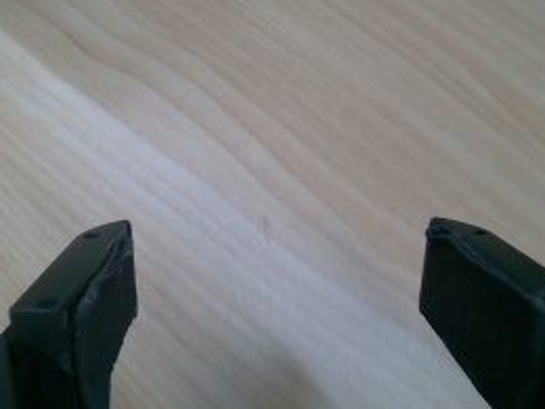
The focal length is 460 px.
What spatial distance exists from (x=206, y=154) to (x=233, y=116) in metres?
0.021

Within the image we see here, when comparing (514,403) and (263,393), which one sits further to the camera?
(263,393)

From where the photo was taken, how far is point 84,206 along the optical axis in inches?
5.57

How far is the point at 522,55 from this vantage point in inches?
9.42

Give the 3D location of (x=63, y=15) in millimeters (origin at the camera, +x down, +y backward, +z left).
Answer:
(-76, -178, 84)

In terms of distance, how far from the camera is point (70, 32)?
0.574 ft

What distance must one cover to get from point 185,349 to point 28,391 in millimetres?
69

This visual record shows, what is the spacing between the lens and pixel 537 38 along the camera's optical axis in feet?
0.821

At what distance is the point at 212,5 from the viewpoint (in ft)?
0.665

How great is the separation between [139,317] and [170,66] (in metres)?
0.101

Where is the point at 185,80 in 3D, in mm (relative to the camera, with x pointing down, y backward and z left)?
(-48, -177, 34)

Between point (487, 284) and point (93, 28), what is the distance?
0.169 meters

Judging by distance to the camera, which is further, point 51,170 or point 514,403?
point 51,170

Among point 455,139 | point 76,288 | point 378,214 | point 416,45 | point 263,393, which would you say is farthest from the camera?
point 416,45

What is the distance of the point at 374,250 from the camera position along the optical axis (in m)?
0.161

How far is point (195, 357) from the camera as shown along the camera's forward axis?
128mm

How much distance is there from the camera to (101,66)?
17.0 cm

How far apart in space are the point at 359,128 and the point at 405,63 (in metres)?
0.050

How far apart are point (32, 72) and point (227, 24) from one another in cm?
8.3

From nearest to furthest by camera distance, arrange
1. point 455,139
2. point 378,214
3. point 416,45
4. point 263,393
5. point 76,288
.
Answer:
point 76,288, point 263,393, point 378,214, point 455,139, point 416,45

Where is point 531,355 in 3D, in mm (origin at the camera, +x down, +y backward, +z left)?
(23, -70, -39)

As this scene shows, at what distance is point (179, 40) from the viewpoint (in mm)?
187

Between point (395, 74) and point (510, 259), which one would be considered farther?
point (395, 74)
